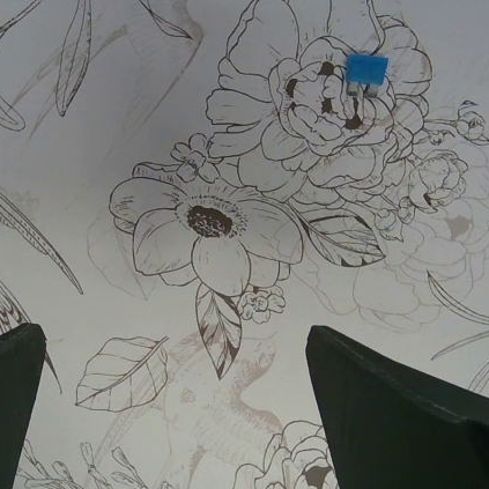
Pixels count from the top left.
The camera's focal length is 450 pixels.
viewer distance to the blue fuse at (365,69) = 217 millimeters
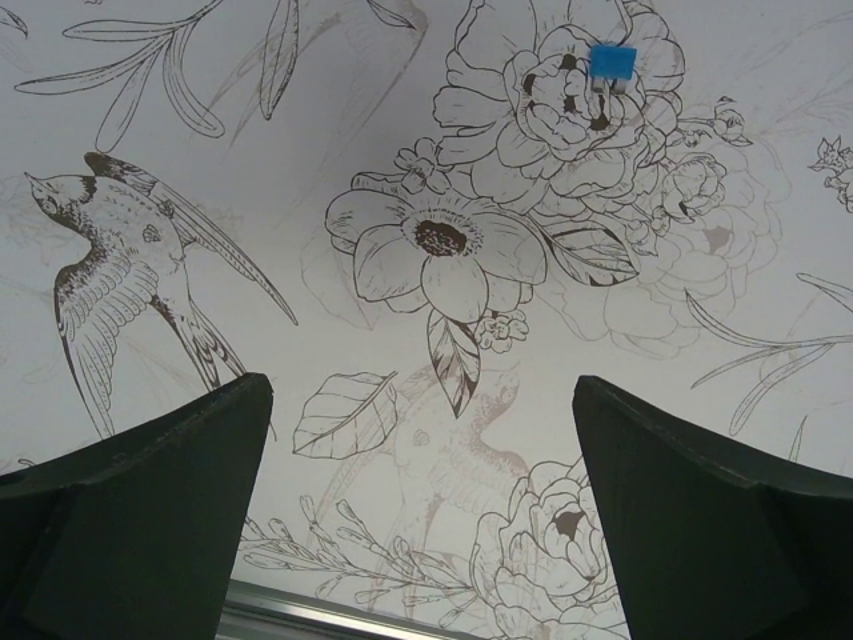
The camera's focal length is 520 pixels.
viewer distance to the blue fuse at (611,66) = 222 millimeters
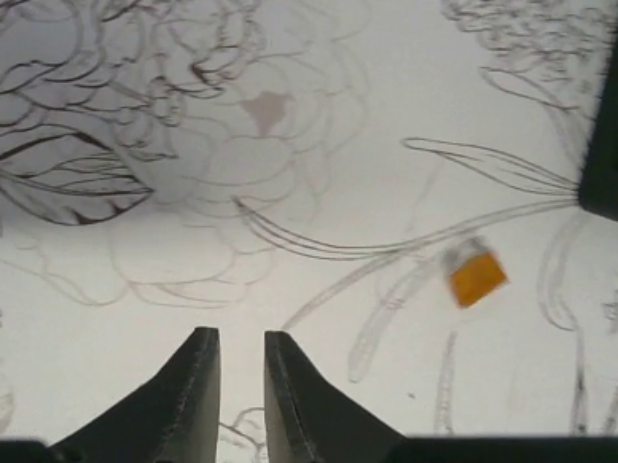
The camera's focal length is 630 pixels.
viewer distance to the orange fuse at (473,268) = 213 millimeters
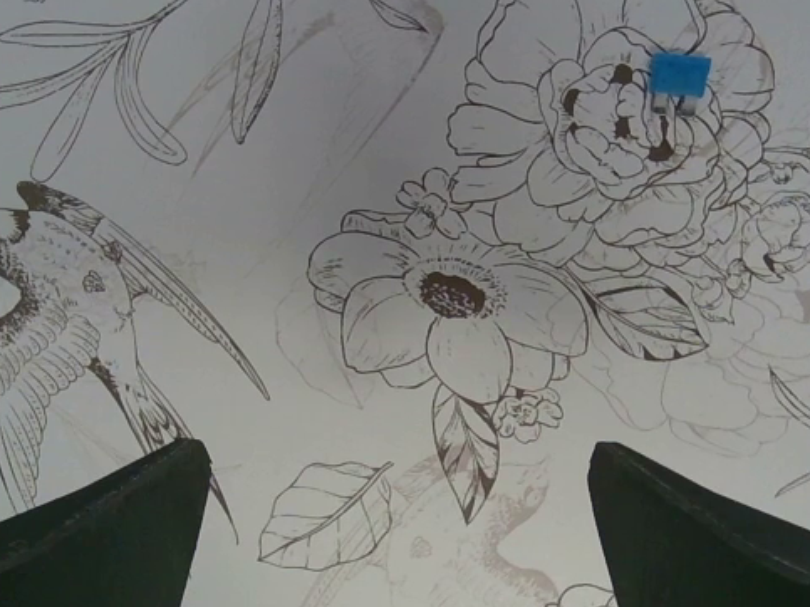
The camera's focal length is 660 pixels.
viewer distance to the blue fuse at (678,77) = 217 millimeters
